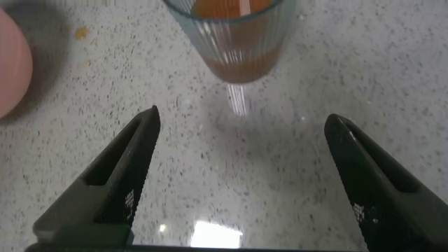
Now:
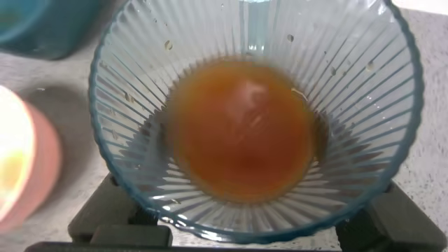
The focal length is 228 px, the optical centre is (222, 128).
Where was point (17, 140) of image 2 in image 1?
out of view
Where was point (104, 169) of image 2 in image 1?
[78, 71]
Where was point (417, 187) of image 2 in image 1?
[415, 44]
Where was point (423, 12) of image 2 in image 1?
out of view
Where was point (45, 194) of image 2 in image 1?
[17, 91]
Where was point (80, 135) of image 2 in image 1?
[51, 43]
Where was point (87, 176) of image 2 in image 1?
[62, 80]
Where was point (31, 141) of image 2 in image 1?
out of view
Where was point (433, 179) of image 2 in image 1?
[436, 33]
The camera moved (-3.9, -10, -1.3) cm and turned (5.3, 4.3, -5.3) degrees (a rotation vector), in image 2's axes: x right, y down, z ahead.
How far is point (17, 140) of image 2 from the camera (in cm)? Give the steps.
In image 1: out of view, so can't triangulate
Depth by eye ≈ 24.9 cm
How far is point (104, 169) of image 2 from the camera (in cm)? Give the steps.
In image 1: (78, 71)
Lens distortion: small
With the camera's turn undone = (78, 71) rotated by (-5.3, -4.3, 5.3) degrees = (62, 77)
Parallax in y = 77 − 169 = -92 px
Pixels from centre = 77 − 128 = -51 px
Depth = (focal length × move down − pixels from centre × move ahead) / parallax = (228 × (-10) − (-51) × (-1.3)) / (-92) = (-2280 − 66.3) / (-92) = -2346.3 / (-92) = 25.5 cm
